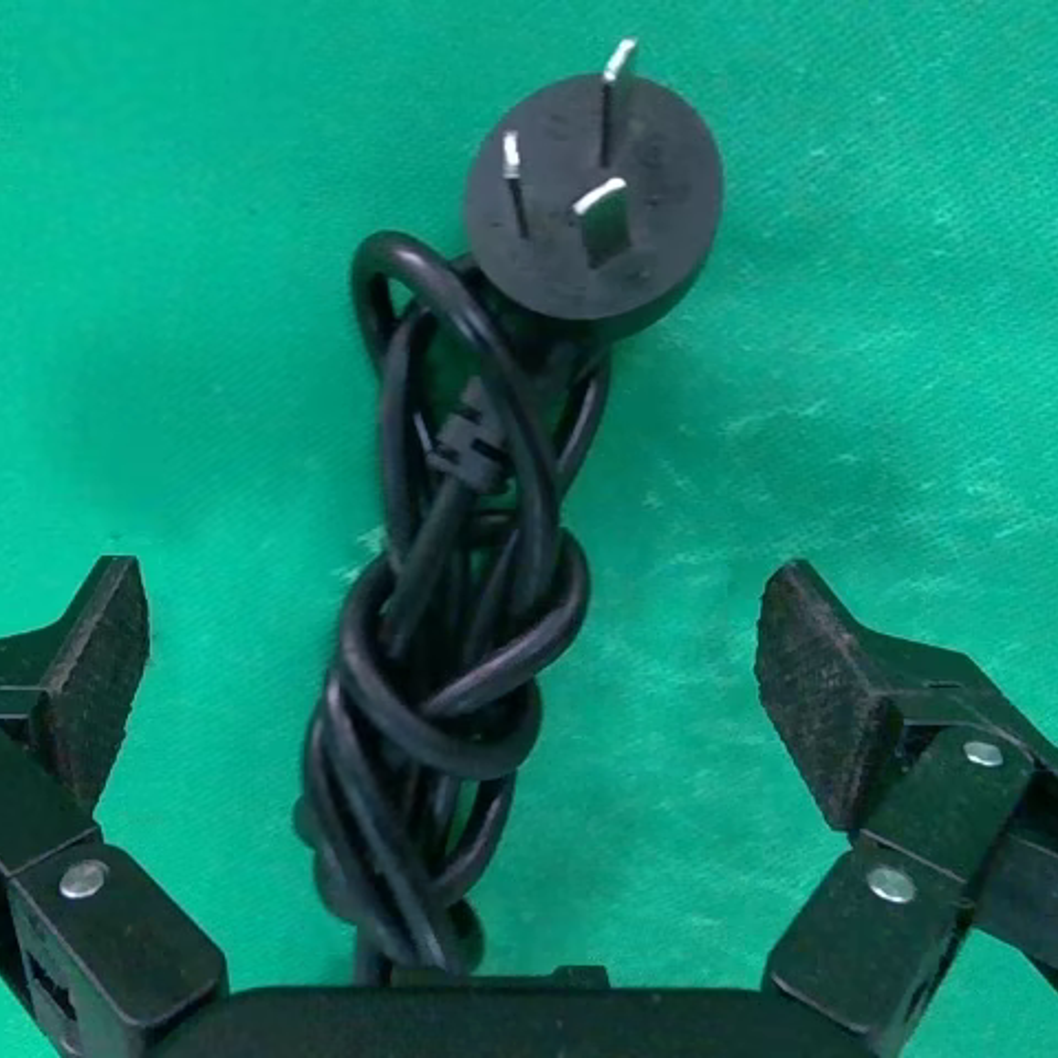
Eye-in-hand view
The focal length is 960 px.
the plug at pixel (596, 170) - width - 3.7 cm.
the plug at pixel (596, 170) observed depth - 13.6 cm.
